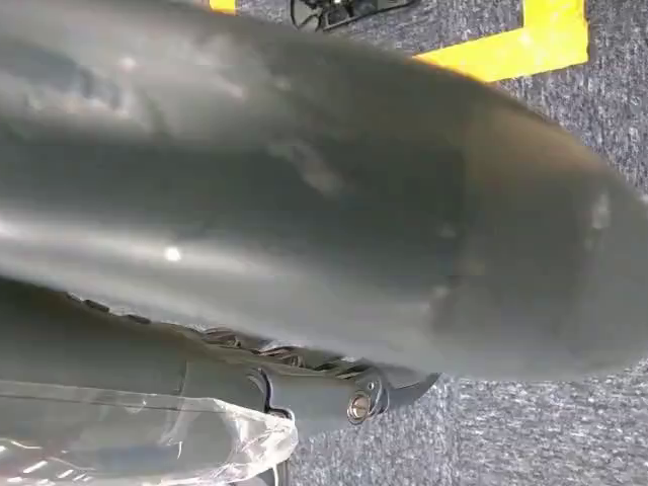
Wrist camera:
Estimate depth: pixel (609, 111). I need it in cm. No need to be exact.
52 cm.
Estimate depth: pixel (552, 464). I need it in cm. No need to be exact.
59 cm.
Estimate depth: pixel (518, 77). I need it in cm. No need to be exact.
56 cm.
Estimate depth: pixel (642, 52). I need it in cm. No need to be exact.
50 cm.
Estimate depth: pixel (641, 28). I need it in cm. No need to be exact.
50 cm.
